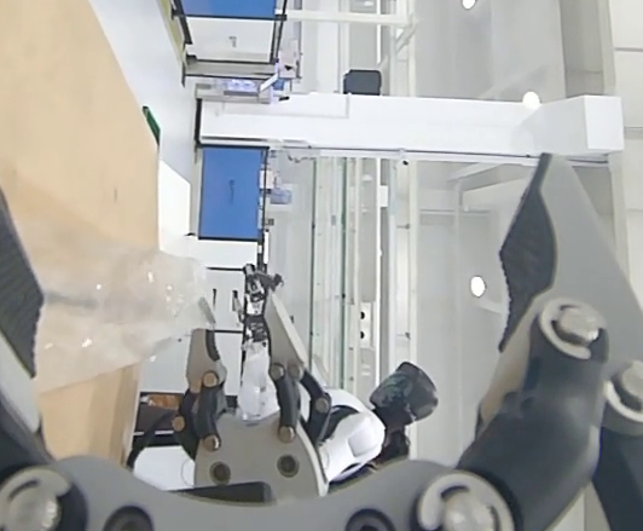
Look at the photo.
Estimate the distance from the camera to the surface at 300,444.
roughly 33.4 centimetres
How far is the surface at 163,530 from where the picture was taken?
roughly 6.5 centimetres
does the surface at 623,6 sit further than 350 centimetres away from the lens
(yes/no)
yes
